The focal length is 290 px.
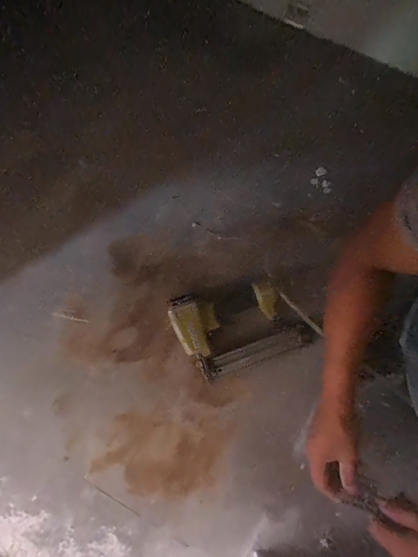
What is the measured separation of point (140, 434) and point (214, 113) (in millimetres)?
558

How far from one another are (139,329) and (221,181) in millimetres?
324

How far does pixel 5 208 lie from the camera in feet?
1.79

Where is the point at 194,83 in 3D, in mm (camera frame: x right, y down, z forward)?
(-20, -279, 418)

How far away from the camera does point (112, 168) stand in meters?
0.54

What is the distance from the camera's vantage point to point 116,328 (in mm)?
560

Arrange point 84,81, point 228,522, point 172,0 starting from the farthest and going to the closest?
1. point 228,522
2. point 84,81
3. point 172,0

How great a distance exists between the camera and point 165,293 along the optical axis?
582 mm

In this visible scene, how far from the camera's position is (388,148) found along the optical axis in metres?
0.34

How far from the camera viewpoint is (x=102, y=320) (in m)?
0.56

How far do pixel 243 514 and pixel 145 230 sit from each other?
21.54 inches

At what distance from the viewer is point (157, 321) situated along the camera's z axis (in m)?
0.57

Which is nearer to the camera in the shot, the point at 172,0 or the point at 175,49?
the point at 172,0

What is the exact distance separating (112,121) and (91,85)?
0.187ft

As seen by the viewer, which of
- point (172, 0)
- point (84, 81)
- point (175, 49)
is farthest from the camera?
point (84, 81)

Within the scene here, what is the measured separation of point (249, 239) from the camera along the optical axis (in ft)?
1.88

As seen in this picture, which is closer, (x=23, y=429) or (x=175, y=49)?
(x=175, y=49)

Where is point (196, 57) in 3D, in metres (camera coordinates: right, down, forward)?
(-0.017, -0.292, 0.384)

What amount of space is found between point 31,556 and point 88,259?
50.7 centimetres

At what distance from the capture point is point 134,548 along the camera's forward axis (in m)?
0.48

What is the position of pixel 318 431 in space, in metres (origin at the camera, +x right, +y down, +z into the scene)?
(0.164, 0.229, 0.438)

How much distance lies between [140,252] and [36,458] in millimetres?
410

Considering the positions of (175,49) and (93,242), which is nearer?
(175,49)
